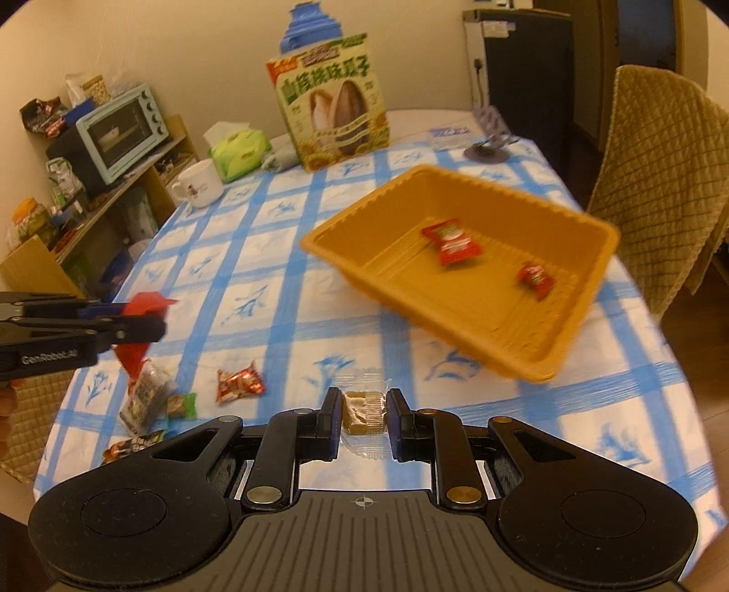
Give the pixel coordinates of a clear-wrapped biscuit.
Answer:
(363,411)

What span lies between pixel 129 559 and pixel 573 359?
32.5 centimetres

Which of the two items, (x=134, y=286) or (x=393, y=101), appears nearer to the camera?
(x=134, y=286)

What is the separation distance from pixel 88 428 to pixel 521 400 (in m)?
0.503

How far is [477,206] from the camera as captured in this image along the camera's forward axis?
0.383 meters

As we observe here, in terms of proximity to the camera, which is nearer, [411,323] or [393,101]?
[411,323]

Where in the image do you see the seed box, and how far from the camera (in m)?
(335, 97), 0.532 m

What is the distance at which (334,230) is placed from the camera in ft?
1.184

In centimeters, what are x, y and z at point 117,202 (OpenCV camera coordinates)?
(-104.5, -48.0, 112.0)

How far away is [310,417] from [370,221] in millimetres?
326

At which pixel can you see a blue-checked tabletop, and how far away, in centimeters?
(282, 254), 45.6 centimeters

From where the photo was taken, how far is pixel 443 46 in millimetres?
927

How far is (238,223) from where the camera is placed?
0.550 m

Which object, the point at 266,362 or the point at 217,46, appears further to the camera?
the point at 217,46

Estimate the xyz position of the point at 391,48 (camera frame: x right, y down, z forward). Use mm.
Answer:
(101, -958, 952)

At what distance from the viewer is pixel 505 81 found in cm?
75.4

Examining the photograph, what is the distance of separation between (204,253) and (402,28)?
1064mm

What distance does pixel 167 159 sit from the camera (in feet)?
3.876

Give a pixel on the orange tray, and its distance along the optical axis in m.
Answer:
(346, 269), 0.303 m

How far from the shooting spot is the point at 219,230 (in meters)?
0.550

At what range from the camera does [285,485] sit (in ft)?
0.197
